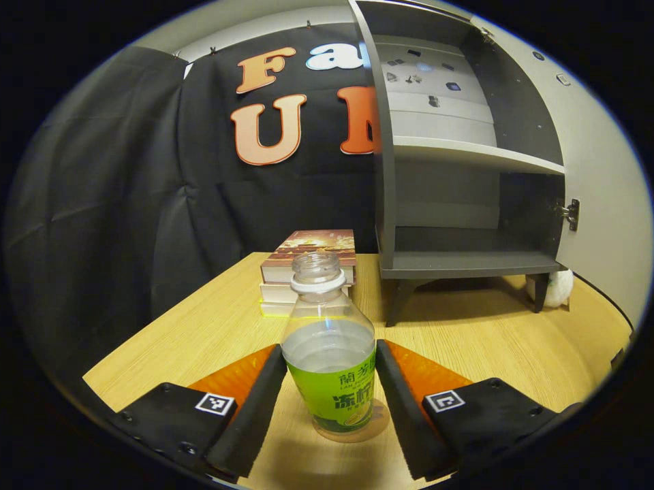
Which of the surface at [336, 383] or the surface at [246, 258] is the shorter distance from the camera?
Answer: surface at [336, 383]
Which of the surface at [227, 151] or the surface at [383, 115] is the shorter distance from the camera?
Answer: surface at [383, 115]
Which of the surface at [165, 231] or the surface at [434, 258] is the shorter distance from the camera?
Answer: surface at [434, 258]
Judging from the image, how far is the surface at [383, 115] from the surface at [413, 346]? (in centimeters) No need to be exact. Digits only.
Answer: 41
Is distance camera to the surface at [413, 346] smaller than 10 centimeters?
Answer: no
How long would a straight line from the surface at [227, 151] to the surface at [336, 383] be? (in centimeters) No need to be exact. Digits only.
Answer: 99
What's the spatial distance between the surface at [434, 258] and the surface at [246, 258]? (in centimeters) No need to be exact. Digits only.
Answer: 65
